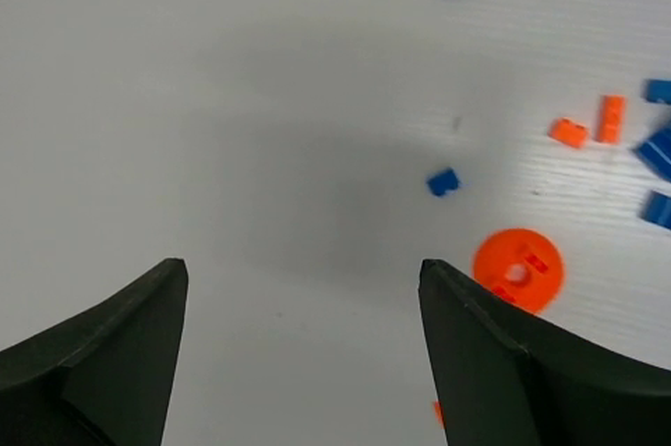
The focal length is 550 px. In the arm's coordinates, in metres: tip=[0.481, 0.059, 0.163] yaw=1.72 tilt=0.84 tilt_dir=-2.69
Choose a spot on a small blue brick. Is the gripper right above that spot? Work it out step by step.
Small blue brick: at (441, 181)
Spot straight below the gripper: (400, 209)
Gap right in the image ~ 0.023 m
Gap up in the image ~ 0.017 m
Image right, in the arm's axes = (cos(yaw), sin(yaw)) = (cos(1.72), sin(1.72)) = (-0.149, 0.989)
Image up, in the arm's axes = (-sin(yaw), cos(yaw)) = (-0.989, -0.149)
Move = gap right * image right + gap up * image up = 0.023 * (-0.149, 0.989) + 0.017 * (-0.989, -0.149) = (-0.020, 0.020) m
New position = tip + move = (0.481, 0.059) + (-0.020, 0.020) = (0.461, 0.079) m
Length of the move = sqrt((-0.020)**2 + 0.020**2) = 0.028 m
Lined up (within 0.02 m)? 0.028 >= 0.02, so no
